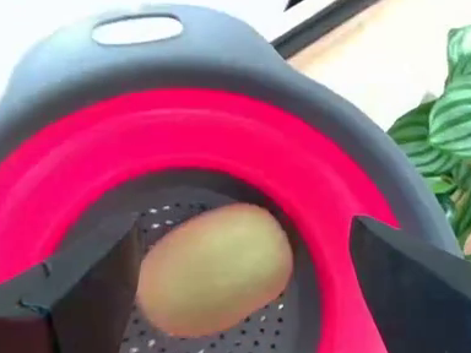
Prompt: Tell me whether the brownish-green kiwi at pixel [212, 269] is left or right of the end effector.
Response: left

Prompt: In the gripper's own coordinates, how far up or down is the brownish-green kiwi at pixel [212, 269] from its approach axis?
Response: down 39 mm

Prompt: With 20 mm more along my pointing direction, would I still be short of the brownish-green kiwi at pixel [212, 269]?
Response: yes

